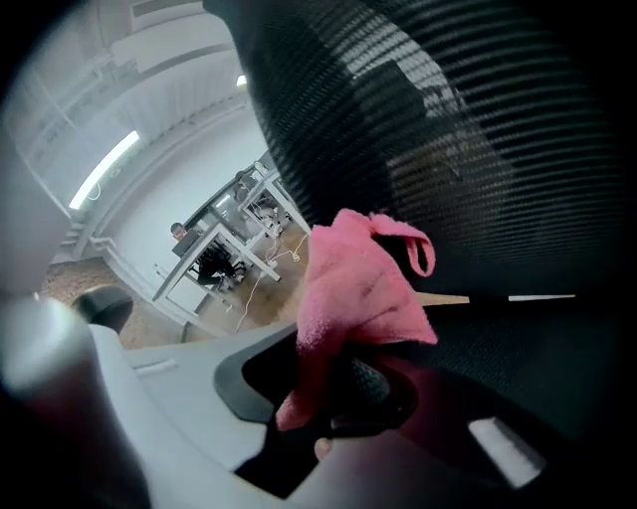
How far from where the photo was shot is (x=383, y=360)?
6.4 cm

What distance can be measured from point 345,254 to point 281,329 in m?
0.060

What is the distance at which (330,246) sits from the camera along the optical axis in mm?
94

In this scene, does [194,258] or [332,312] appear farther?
[194,258]

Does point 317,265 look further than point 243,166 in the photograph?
No

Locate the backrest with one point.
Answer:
(479,119)

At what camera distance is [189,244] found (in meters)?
1.446

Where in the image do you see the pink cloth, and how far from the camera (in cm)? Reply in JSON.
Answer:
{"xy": [363, 282], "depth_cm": 8.4}

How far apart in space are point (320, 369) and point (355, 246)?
0.257ft

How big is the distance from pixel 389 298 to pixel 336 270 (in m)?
0.037

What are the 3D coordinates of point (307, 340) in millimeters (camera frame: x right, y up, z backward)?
(-6, -50, -77)

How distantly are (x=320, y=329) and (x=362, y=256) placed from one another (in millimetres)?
48

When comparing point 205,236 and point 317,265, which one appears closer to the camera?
point 317,265

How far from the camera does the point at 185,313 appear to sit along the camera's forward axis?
2.903 feet

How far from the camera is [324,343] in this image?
3.01 inches

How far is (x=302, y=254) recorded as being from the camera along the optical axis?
1.473m

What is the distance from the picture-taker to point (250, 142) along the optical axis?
2843 mm

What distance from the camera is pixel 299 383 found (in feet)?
0.255

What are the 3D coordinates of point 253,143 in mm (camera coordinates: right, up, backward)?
(-1508, 2525, -2878)
